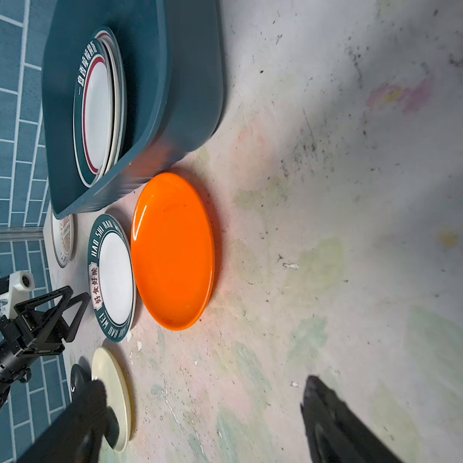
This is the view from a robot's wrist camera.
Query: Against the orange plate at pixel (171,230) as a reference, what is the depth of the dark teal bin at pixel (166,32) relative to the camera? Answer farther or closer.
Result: closer
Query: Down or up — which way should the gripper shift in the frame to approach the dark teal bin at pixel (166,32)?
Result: up
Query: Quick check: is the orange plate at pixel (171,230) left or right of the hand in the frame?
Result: left
